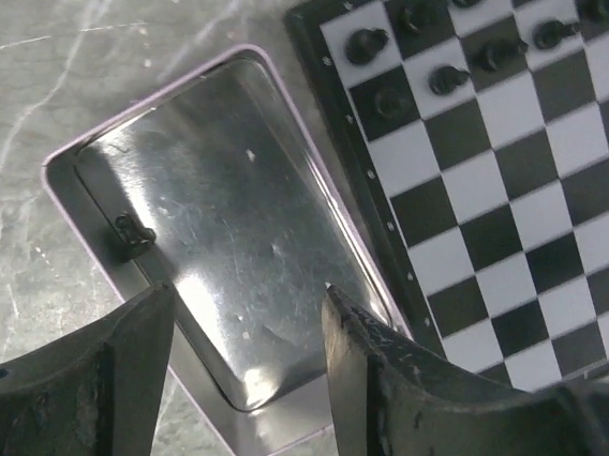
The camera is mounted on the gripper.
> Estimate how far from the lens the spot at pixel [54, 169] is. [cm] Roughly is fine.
20 centimeters
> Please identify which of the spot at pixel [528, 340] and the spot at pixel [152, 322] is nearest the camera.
The spot at pixel [152, 322]
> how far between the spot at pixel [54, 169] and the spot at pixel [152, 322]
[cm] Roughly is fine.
13 centimeters
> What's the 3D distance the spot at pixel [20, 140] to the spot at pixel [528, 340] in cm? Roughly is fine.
32 centimeters
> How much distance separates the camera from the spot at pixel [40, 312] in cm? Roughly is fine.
26 centimeters
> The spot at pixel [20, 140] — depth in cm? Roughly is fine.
23 centimeters
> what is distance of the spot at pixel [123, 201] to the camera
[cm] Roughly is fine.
25 centimeters
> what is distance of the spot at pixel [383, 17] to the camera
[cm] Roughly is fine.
24 centimeters
